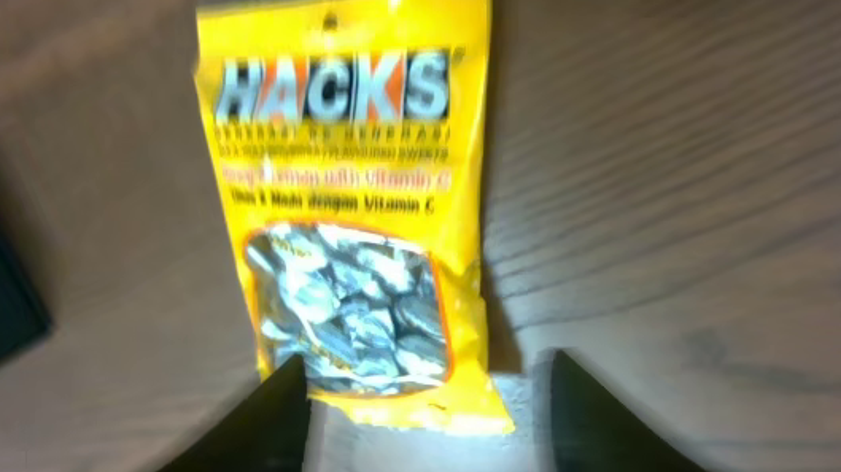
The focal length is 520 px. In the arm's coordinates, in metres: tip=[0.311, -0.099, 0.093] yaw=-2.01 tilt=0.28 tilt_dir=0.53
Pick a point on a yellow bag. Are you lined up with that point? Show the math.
Yellow bag: pixel (342, 67)
Where the gripper would land: (479, 236)
Offset right in the picture ≈ -0.048 m
Offset up in the picture ≈ 0.055 m
Picture right, in the arm's axes = (cos(yaw), sin(yaw)) = (cos(-2.01), sin(-2.01)) = (-0.425, -0.905)
Picture up, in the arm's axes = (-sin(yaw), cos(yaw)) = (0.905, -0.425)
Move = offset right × picture right + offset up × picture up = -0.048 × (-0.425, -0.905) + 0.055 × (0.905, -0.425) = (0.070, 0.020) m
New position = tip + move = (0.311, -0.099) + (0.070, 0.020) = (0.381, -0.079) m
Distance to move = √(0.070² + 0.020²) = 0.073 m
Lined up (within 0.02 m)? 0.073 ≥ 0.02, so no
